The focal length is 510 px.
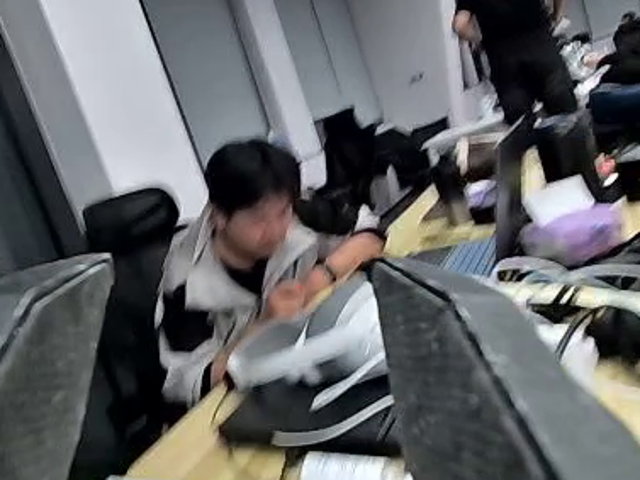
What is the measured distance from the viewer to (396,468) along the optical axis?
491 millimetres

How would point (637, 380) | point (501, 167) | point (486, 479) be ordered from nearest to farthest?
point (486, 479), point (637, 380), point (501, 167)

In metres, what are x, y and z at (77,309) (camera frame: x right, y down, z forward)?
(-0.039, 0.011, 0.079)

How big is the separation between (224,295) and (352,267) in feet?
1.10

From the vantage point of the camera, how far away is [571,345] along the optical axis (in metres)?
0.51

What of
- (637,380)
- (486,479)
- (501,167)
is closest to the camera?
(486,479)

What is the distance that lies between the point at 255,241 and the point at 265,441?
22.26 inches

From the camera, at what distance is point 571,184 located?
103.1 cm

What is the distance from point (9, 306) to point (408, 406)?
6.3cm

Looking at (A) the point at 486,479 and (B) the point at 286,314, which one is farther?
(B) the point at 286,314

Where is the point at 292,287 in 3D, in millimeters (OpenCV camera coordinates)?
(-57, 97, 1057)

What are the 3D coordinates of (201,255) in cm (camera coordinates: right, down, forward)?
(-26.9, 3.5, 114.2)

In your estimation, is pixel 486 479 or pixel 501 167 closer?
pixel 486 479

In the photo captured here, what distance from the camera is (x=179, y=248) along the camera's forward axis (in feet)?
3.83

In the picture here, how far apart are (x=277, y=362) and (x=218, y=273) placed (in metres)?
0.48

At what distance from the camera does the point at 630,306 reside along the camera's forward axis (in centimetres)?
57.2

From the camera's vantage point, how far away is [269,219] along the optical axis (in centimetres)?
110.7

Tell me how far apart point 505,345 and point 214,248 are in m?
1.13

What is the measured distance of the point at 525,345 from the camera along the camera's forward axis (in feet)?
0.23

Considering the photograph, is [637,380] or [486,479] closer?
[486,479]

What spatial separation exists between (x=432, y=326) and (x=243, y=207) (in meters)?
1.02

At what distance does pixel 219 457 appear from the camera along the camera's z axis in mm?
651

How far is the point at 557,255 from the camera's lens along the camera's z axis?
3.103 feet
